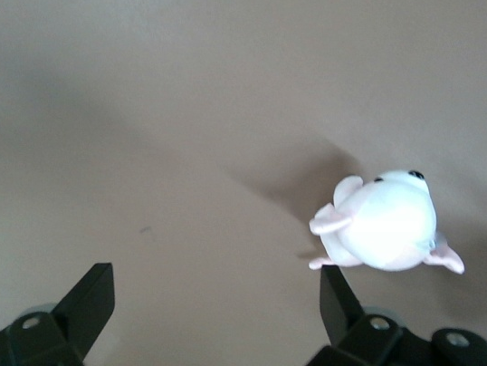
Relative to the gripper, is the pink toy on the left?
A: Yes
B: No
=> B
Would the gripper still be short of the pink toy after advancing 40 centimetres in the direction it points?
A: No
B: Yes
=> A
